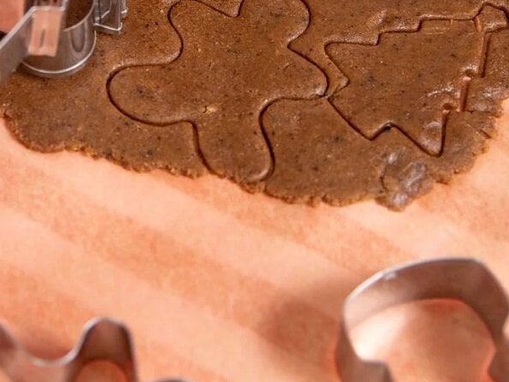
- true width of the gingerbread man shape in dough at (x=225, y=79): 5.5 centimeters
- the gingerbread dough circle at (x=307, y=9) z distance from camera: 46.3 centimeters
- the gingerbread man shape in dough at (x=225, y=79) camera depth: 44.7 centimeters
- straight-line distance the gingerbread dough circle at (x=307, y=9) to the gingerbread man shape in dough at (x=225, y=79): 3.6 centimeters
